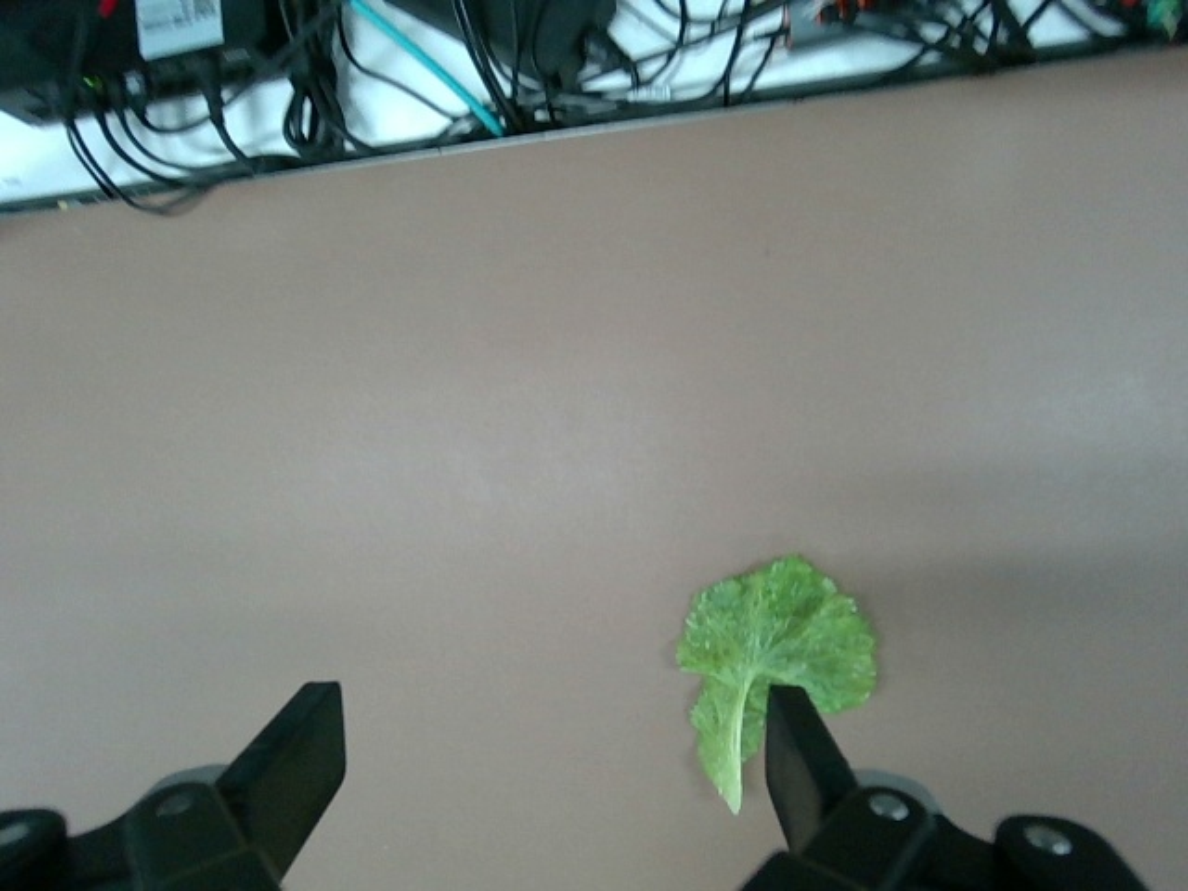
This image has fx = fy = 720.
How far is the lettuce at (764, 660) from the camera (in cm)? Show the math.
True size ≈ 13.9 cm
Opposite edges: (693, 724), (841, 594)
Size in the image = √((841 − 693)² + (724 − 594)²) = 197 px
Depth = focal length × true size / size in the image = 720 × 13.9 / 197 = 50.8 cm
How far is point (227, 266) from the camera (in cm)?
58.6
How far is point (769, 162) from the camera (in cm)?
51.8
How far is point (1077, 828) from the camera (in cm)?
9.6
